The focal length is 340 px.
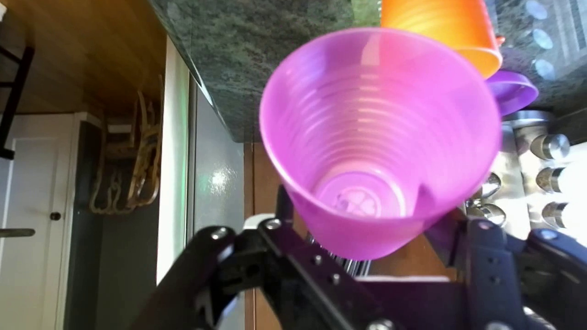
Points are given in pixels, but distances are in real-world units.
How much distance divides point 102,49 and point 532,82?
240.7 centimetres

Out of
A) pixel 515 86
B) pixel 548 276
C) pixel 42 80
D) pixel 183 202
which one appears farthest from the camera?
pixel 42 80

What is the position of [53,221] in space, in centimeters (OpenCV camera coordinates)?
(-219.6, 49.3, 304.6)

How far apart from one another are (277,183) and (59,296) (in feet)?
10.36

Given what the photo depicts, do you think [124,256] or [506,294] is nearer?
[506,294]

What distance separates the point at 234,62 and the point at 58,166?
3.50 metres

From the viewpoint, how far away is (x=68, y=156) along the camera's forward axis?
315.7 centimetres

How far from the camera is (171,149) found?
76.8cm

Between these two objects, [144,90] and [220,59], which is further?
[144,90]

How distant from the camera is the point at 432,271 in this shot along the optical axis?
705 mm

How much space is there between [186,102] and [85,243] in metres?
3.05

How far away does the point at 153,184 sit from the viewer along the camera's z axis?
2.69m

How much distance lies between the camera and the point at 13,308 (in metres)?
2.92

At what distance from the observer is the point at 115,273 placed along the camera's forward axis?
310.7 cm

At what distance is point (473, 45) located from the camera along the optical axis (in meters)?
0.20

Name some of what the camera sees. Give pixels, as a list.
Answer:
- purple cup (362, 115)

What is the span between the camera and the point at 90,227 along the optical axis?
3.22 m

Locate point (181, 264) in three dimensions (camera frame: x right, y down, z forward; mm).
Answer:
(-34, 29, 99)
